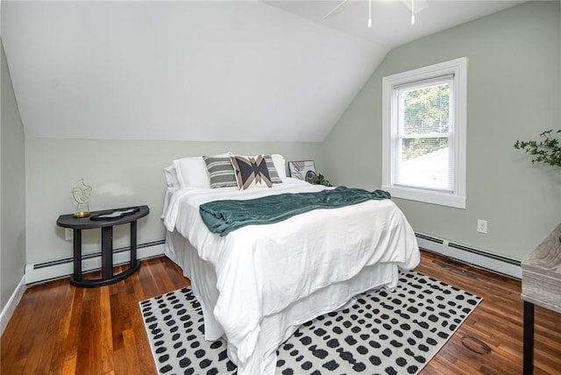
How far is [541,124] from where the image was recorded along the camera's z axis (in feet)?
7.77

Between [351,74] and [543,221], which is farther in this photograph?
[351,74]

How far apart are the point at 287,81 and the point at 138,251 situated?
251cm

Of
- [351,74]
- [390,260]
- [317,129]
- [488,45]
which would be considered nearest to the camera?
[390,260]

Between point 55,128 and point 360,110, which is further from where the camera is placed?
point 360,110

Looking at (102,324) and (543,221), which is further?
(543,221)

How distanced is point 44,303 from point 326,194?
238 cm

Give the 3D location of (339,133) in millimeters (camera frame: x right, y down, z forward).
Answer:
(904, -823, 4273)

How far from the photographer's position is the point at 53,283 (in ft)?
8.20

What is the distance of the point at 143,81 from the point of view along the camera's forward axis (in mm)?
2529

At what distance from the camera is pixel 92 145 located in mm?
2717

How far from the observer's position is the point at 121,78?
7.93ft

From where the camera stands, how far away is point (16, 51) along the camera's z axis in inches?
77.1

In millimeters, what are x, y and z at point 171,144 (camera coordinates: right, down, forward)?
(-1229, -489, 3150)

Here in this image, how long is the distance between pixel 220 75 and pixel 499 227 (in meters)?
3.09

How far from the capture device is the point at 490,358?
1.59 metres

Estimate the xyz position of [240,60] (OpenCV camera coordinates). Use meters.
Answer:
(-0.39, -1.26, 2.75)

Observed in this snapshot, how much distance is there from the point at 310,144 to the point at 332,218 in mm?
2730

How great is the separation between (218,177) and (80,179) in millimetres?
1296

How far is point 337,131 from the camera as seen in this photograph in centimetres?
430

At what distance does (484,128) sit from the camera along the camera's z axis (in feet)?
8.89

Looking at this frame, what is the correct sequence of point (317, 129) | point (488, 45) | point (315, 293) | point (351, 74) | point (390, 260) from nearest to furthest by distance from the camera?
point (315, 293)
point (390, 260)
point (488, 45)
point (351, 74)
point (317, 129)

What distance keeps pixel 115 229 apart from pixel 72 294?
0.71 meters
